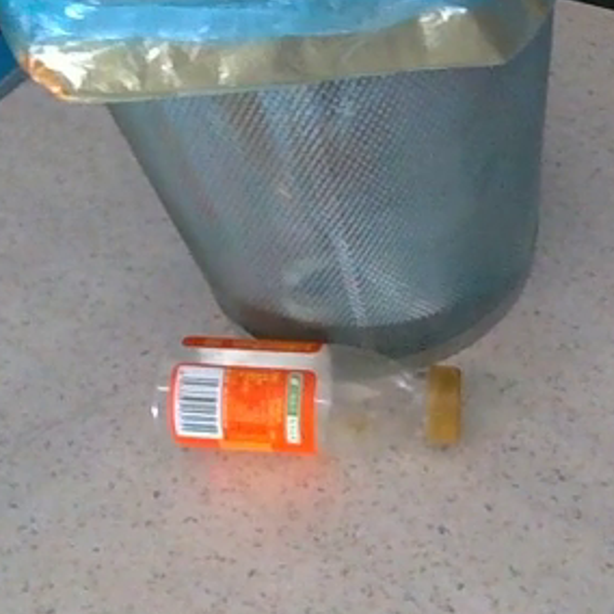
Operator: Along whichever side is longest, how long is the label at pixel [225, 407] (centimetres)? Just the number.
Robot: 7.3
